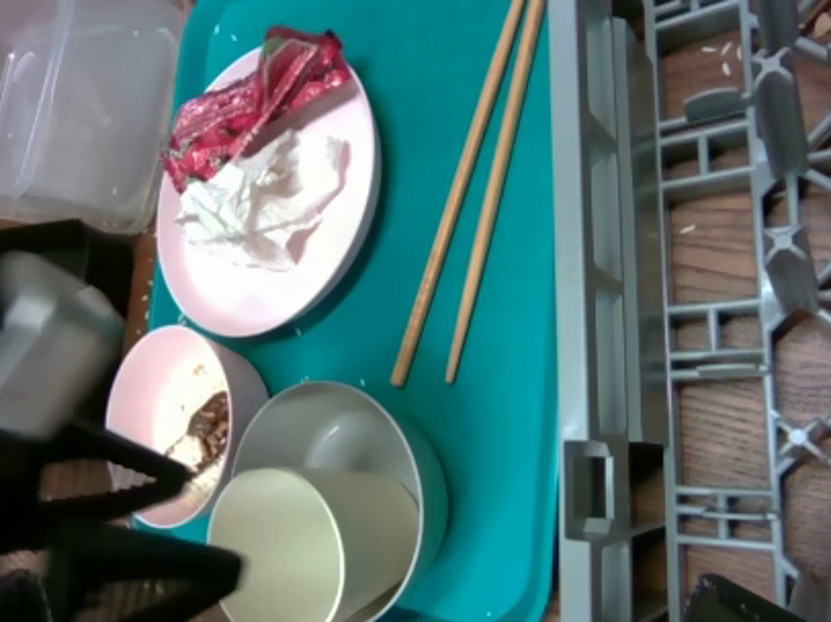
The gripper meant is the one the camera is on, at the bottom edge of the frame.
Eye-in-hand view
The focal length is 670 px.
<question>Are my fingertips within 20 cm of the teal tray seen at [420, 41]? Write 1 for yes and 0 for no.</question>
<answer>0</answer>
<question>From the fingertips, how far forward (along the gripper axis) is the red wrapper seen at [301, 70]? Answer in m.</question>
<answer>That'd be 0.341 m.</answer>
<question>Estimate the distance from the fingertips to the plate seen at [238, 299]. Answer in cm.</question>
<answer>Around 34.8 cm to the plate seen at [238, 299].</answer>
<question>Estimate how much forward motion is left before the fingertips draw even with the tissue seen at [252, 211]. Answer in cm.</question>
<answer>31.4 cm forward.</answer>
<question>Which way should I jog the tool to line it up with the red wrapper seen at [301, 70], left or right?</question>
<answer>Left, no doubt.</answer>
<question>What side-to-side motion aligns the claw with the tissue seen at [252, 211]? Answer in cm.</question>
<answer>It comes to 6.6 cm to the left.</answer>
